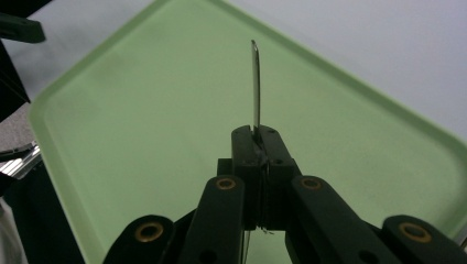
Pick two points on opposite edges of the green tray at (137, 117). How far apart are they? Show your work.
Physical span ≈ 37.1 cm
Opposite edges: (37, 138), (409, 111)
Span in the image = √((409 - 37)² + (138 - 111)²) = 373 px
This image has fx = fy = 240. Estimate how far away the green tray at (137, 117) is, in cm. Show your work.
Depth = focal length · physical span / span in the image = 240 · 37.1 / 373 = 23.9 cm
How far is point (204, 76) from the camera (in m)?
0.259
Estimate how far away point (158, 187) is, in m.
0.222
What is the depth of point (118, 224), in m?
0.216
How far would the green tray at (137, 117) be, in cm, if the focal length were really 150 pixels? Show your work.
Depth = focal length · physical span / span in the image = 150 · 37.1 / 373 = 14.9 cm
